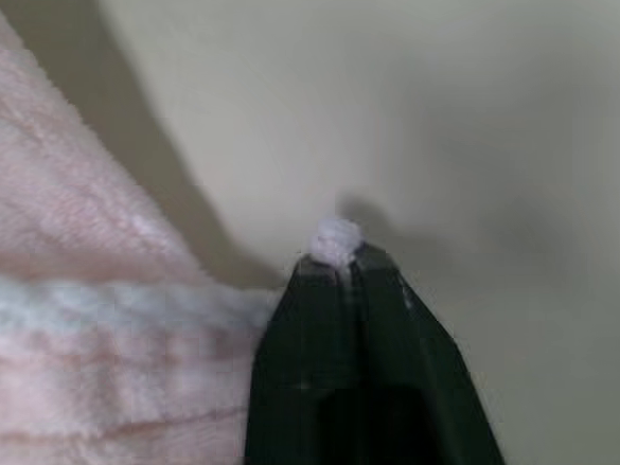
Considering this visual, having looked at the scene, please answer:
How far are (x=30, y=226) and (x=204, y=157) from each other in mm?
45

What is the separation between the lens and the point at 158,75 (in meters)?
0.11

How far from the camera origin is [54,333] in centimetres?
6.6

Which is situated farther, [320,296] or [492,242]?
[492,242]

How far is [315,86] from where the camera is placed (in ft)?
0.36

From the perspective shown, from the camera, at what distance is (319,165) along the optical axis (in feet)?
0.36

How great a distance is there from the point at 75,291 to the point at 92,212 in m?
0.02

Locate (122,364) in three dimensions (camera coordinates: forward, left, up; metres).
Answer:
(0.066, 0.030, -0.021)

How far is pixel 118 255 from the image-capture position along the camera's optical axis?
0.260 ft

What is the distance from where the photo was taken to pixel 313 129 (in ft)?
0.36

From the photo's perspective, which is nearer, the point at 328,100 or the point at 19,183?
the point at 19,183

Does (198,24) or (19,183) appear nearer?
(19,183)

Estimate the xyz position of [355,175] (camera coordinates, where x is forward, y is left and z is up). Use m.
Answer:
(0.111, -0.012, 0.015)

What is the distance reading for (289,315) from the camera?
2.77 inches

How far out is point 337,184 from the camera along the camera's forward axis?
0.11 meters

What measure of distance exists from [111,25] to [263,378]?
101mm

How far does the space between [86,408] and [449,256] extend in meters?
0.09

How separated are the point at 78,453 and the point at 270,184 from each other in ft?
0.23

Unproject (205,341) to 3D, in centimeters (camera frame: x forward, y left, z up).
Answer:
(7.3, 1.8, -1.9)

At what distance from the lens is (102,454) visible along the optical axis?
0.204 feet

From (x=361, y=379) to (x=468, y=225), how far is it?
0.201 feet
